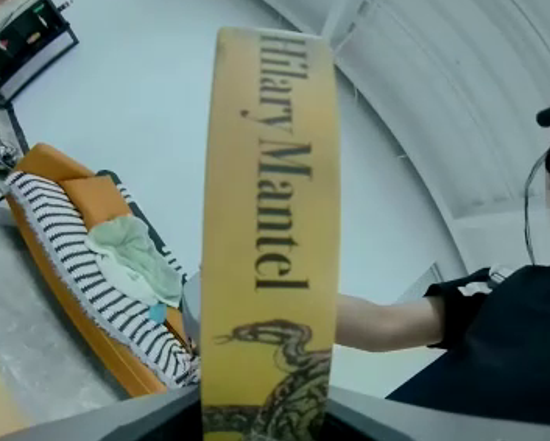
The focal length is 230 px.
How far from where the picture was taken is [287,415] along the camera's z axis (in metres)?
0.063

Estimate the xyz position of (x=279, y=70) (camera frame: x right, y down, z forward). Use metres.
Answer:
(0.002, -0.055, 0.083)

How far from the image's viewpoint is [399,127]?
1.900 meters

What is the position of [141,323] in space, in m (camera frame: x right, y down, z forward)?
(-0.683, 0.501, 1.001)

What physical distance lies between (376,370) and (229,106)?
2384 mm

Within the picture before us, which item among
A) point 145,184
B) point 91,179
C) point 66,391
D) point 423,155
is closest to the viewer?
point 66,391

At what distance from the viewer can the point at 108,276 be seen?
3.293 feet

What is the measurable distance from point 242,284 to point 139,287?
1.325 metres

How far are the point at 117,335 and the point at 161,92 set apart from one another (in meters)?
1.799

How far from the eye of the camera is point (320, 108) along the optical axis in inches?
3.23

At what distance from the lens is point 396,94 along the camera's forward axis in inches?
73.30

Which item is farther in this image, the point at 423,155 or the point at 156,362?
the point at 423,155

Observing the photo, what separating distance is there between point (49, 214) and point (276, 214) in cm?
138.4

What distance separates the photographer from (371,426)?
55 mm

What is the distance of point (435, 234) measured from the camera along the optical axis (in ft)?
6.461

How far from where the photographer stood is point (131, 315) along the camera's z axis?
97.8 centimetres

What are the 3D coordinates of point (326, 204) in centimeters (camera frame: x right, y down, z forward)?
(1.6, -0.5, 7.6)

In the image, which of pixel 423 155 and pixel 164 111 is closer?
pixel 164 111

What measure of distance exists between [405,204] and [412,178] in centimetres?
26.3

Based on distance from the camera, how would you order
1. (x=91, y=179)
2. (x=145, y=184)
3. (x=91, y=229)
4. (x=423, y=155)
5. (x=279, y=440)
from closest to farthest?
(x=279, y=440) < (x=91, y=229) < (x=91, y=179) < (x=145, y=184) < (x=423, y=155)

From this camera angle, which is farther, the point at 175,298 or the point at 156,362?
the point at 175,298

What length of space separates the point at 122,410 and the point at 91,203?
154.6 cm

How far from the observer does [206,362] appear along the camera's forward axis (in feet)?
0.209
